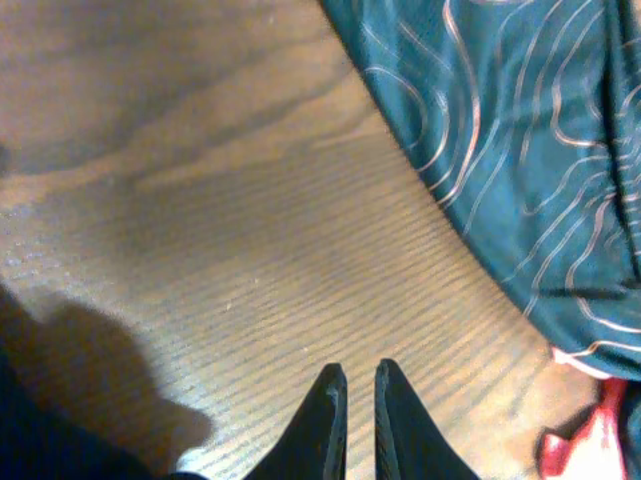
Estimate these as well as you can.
3D dist the spot at pixel [179, 302] to the spot at pixel [454, 106] = 15.4cm
lens-to-spot at pixel [299, 194] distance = 20.2cm
camera depth of the spot at pixel [0, 351] = 15.7cm
measured depth of the spot at pixel [454, 106] = 20.6cm
depth of the spot at pixel [279, 98] = 20.0cm
distance camera to the spot at pixel [179, 302] = 18.0cm
